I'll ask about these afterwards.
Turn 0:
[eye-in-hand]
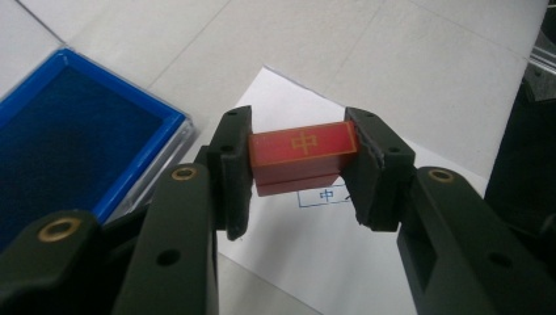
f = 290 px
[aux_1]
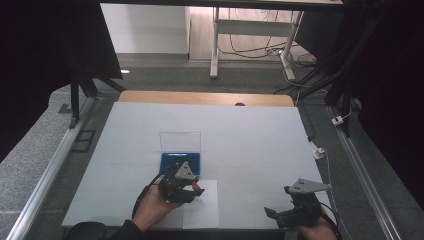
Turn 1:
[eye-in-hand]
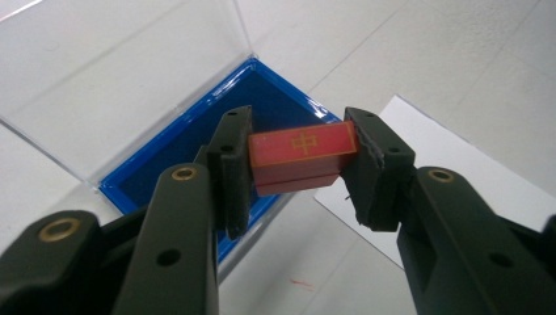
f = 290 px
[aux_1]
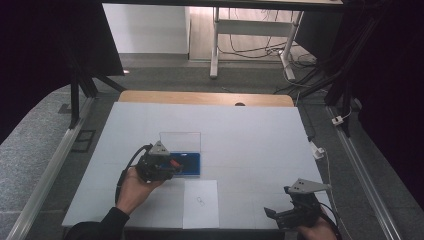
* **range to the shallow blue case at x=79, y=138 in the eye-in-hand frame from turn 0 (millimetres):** 143
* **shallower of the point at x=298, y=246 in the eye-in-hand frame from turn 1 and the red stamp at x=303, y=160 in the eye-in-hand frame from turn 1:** red stamp at x=303, y=160 in the eye-in-hand frame from turn 1
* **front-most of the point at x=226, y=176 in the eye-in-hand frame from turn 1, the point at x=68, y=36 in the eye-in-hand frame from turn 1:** point at x=226, y=176 in the eye-in-hand frame from turn 1
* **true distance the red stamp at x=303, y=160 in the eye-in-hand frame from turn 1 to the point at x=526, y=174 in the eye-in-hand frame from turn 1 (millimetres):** 208
